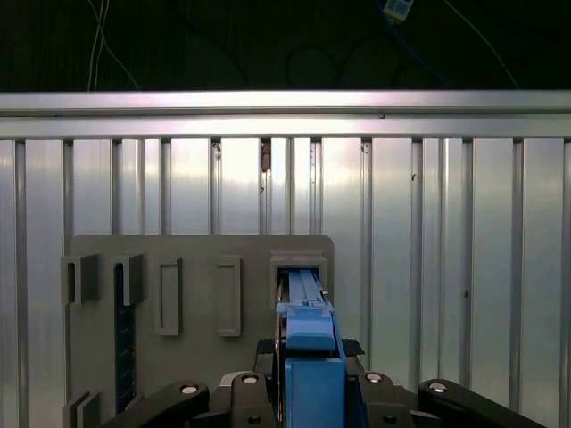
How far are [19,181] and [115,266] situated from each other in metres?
0.121

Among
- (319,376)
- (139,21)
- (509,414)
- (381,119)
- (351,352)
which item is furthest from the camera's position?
(139,21)

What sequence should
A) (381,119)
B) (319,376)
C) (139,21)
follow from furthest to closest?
1. (139,21)
2. (381,119)
3. (319,376)

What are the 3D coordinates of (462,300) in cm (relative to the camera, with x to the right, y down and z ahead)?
(14.5, 6.6, 28.4)

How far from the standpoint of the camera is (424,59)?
1.099 metres

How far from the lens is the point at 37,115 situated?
29.0 centimetres

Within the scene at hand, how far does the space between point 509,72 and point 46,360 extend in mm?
1338

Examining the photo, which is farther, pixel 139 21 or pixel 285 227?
pixel 139 21

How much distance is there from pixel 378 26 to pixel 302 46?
0.803 ft

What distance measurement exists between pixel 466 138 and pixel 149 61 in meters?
1.119

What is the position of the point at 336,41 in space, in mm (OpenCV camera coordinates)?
(168, -555, 1107)

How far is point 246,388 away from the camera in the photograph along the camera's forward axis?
0.106m

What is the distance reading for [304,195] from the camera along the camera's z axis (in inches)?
11.11

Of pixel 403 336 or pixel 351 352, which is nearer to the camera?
pixel 351 352

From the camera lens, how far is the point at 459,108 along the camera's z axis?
27.7cm

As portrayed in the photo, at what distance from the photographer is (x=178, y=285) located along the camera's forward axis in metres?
0.270

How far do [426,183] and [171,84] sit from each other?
1052 millimetres

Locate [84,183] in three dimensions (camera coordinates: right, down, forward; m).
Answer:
(-0.161, -0.028, 0.284)

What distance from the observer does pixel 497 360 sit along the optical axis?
28.1 centimetres

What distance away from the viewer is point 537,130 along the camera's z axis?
276 mm

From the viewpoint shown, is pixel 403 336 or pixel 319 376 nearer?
pixel 319 376

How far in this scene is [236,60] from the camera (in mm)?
1122
